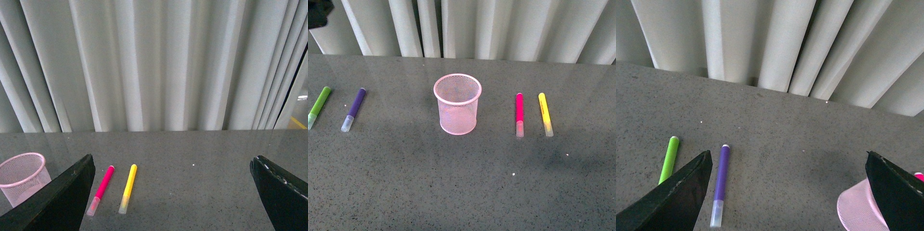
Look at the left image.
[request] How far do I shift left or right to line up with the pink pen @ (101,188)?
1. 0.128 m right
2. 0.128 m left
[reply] 2
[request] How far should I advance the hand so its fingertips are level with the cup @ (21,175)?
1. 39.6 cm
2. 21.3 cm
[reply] 2
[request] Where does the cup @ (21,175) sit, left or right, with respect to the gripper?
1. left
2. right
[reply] 1
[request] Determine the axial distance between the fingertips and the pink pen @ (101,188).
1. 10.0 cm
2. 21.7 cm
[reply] 2
